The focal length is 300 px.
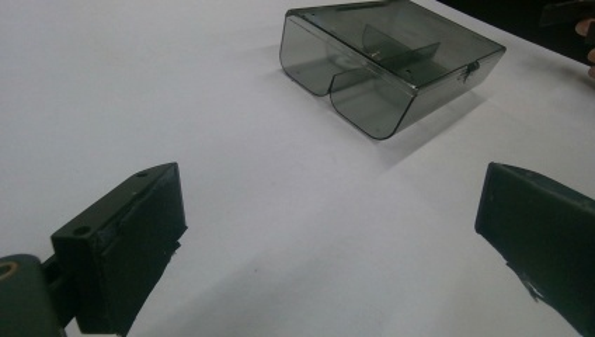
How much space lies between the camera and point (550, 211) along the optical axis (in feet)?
0.235

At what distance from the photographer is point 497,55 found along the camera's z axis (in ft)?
0.947

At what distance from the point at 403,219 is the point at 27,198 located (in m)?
0.186

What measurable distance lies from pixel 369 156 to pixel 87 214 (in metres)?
0.173

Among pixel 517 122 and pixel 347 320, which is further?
pixel 517 122

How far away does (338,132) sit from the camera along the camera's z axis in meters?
0.219

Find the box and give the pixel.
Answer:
[389,59]

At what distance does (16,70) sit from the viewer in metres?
0.192

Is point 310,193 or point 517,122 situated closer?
point 310,193

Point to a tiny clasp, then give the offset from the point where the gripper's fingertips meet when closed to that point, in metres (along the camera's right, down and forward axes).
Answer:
[469,72], offset (0.134, -0.086, 0.139)

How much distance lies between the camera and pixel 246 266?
134 mm

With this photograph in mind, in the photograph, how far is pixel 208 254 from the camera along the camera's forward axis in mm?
134

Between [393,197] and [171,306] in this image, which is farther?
[393,197]

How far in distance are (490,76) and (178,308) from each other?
0.412 m

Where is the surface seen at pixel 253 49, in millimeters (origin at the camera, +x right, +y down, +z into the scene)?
(-40, -110, 283)

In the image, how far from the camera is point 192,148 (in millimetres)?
178

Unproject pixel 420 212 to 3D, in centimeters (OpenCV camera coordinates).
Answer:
(7.4, 2.7, 18.1)

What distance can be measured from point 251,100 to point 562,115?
34.1 centimetres

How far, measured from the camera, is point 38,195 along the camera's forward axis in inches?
5.36
